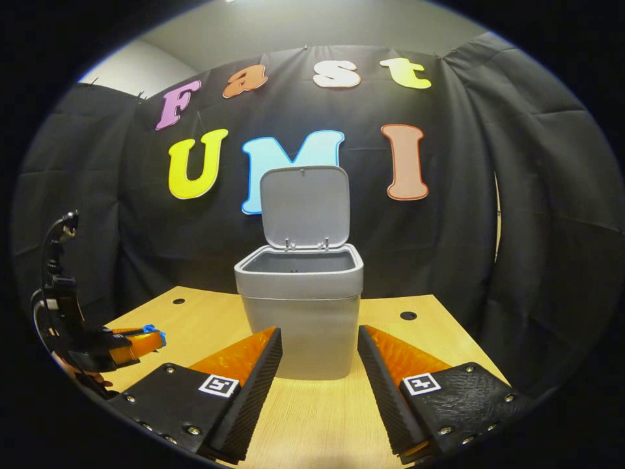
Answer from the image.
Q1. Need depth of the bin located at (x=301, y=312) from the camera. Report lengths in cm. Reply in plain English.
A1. Looking through the camera, the bin located at (x=301, y=312) is about 29.0 centimeters away.

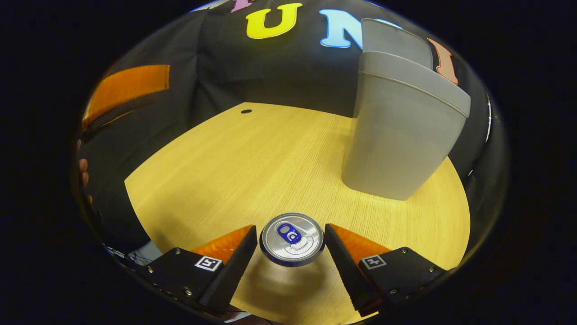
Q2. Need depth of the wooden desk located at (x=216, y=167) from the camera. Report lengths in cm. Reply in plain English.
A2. Looking through the camera, the wooden desk located at (x=216, y=167) is about 33.6 centimeters away.

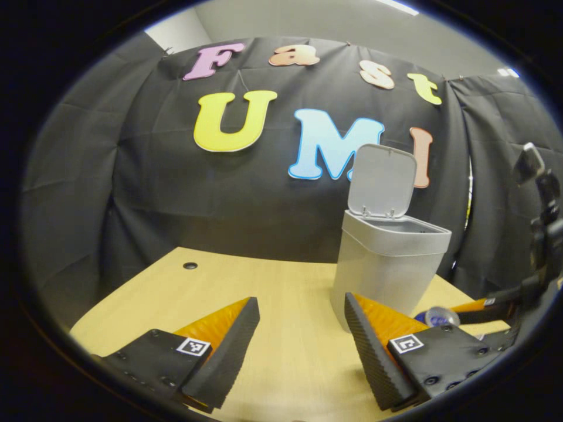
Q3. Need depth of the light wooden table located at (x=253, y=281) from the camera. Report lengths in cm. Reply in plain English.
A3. Looking through the camera, the light wooden table located at (x=253, y=281) is about 59.8 centimeters away.

